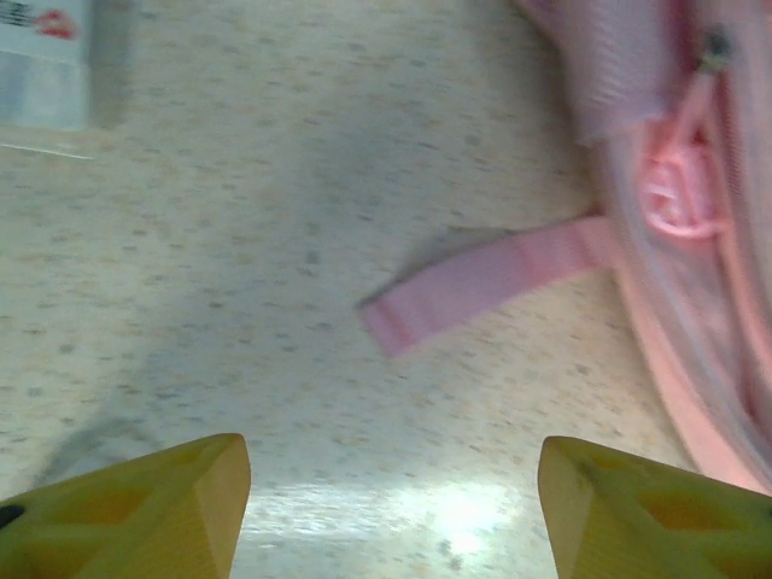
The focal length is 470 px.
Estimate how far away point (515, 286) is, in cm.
21.1
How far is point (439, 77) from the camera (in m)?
0.20
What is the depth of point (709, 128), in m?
0.17
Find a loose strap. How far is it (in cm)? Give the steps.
Position in the image: (483, 284)
Edge pixels: (474, 245), (499, 304)
Apparent span = sqrt((499 - 474)**2 + (304 - 245)**2) = 64 px
Real span ~ 2.9 cm
Distance = focal length * real span / apparent span = 470 * 2.9 / 64 = 21.3 cm
